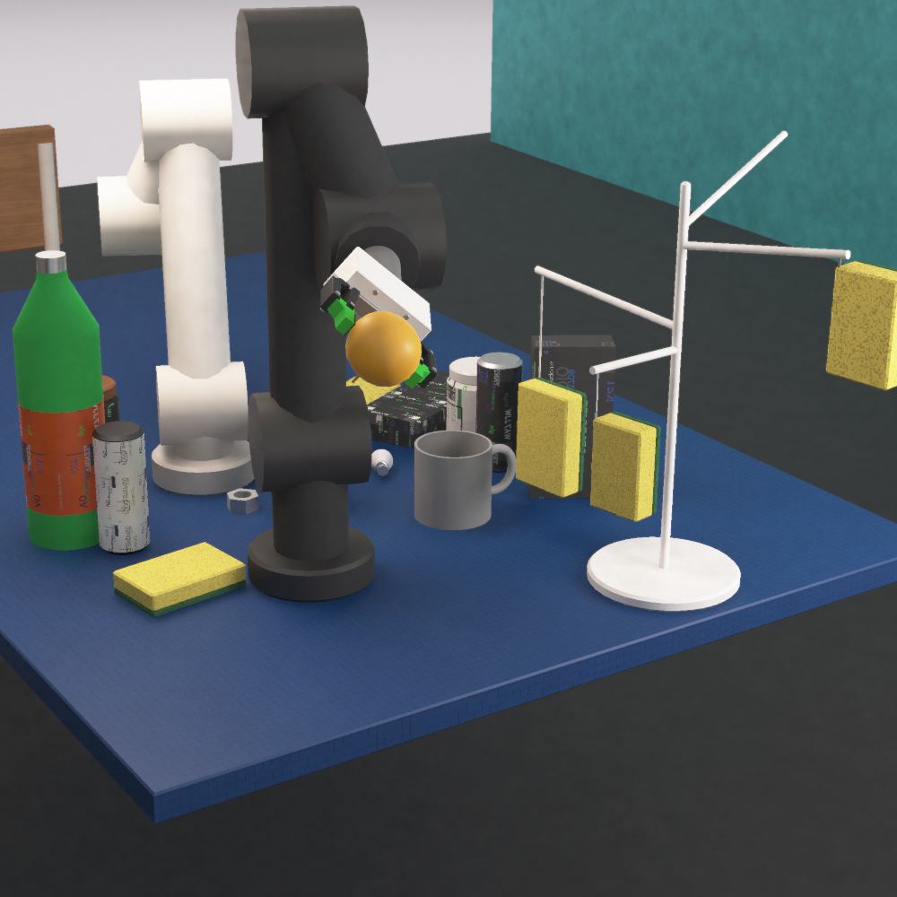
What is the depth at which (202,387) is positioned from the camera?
2.064 m

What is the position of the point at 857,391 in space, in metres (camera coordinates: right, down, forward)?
(1.019, -0.142, 4.589)

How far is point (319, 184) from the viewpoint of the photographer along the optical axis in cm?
168.5

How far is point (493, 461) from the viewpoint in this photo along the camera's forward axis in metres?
2.154

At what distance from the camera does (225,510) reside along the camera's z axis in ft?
6.726

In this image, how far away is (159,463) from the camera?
6.870ft

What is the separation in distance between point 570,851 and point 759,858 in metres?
0.274

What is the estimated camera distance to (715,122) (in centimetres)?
609.9

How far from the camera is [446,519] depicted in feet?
6.569

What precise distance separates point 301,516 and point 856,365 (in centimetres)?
56.0

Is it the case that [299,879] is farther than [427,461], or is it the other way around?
[299,879]

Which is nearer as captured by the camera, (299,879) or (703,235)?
(299,879)

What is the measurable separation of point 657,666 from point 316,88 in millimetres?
1785

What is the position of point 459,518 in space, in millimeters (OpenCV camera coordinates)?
(12, 77, 2002)

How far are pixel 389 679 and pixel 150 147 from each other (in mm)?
709

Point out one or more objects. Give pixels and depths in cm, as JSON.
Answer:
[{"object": "can", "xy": [121, 487], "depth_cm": 190.6}, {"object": "sponge", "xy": [551, 436], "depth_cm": 191.5}]

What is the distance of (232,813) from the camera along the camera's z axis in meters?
2.783

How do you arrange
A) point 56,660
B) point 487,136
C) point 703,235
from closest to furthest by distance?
point 56,660
point 703,235
point 487,136
